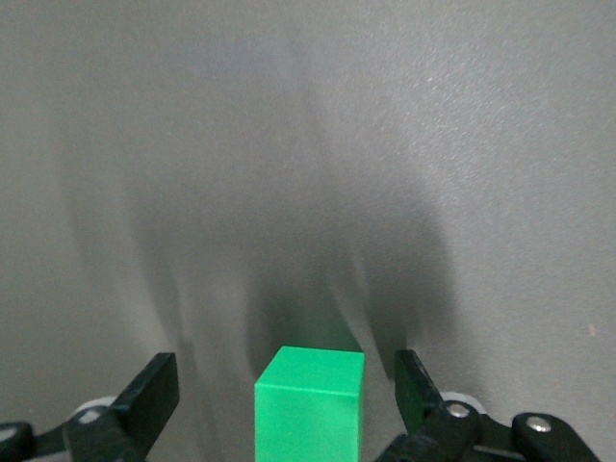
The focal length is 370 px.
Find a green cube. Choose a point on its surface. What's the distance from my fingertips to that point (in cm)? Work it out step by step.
Where the fingertips would meet: pixel (287, 376), depth ≈ 16.4 cm
Green cube: pixel (309, 390), depth ≈ 12.0 cm
Ahead = object depth - fingertip depth = 12.0 - 16.4 = -4.4 cm
Right of the fingertips ≈ 1.0 cm
Down from the fingertips ≈ -1.2 cm
Straight-line distance = √(ahead² + right² + down²) = √((-4.4)² + 1.0² + (-1.2)²) = 4.7 cm
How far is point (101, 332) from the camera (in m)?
0.169
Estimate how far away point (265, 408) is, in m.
0.123
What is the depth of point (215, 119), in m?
0.150
